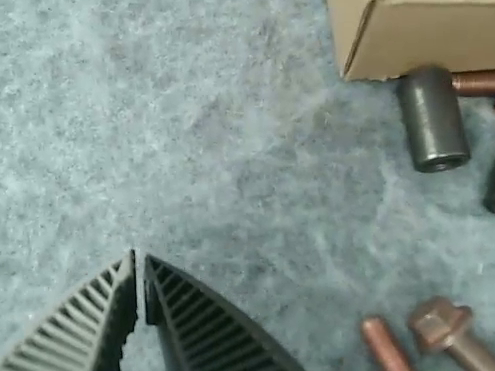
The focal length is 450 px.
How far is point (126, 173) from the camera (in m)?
0.17
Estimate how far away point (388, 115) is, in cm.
16.3
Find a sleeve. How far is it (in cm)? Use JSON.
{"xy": [433, 120], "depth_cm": 15.0}
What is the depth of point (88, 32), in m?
0.19
